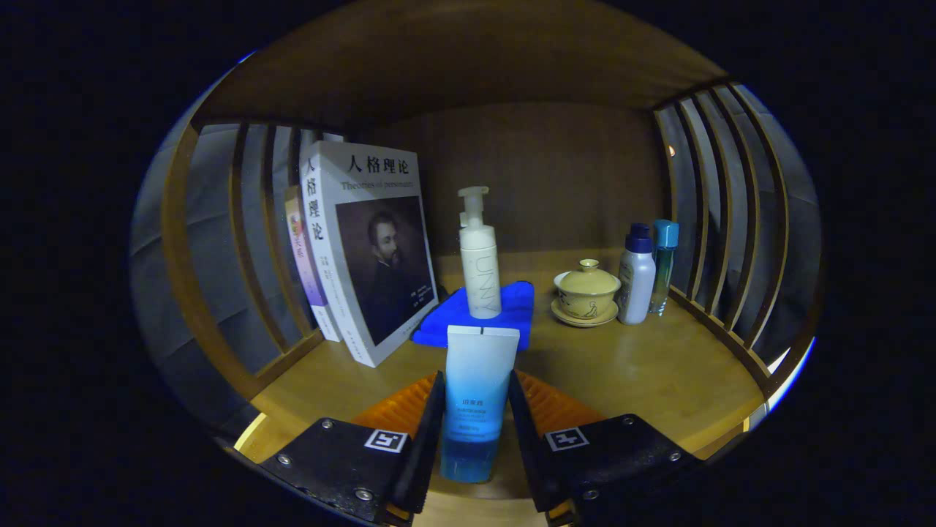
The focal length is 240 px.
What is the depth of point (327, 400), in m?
0.174
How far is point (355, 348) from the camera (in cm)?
22.6
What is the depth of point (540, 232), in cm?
34.6
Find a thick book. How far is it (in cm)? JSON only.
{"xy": [370, 249], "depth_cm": 22.7}
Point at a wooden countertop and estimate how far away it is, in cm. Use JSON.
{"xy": [643, 372], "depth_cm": 17.1}
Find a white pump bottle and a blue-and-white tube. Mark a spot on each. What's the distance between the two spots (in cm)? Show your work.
White pump bottle: pixel (479, 255), depth ~ 26.5 cm
Blue-and-white tube: pixel (475, 400), depth ~ 11.6 cm
Gap in the image plane ~ 10.3 cm
Depth gap = 26.5 - 11.6 = 14.9 cm
Distance = sqrt(gap in the image plane**2 + depth gap**2) = sqrt(10.3**2 + 14.9**2) = 18.1 cm
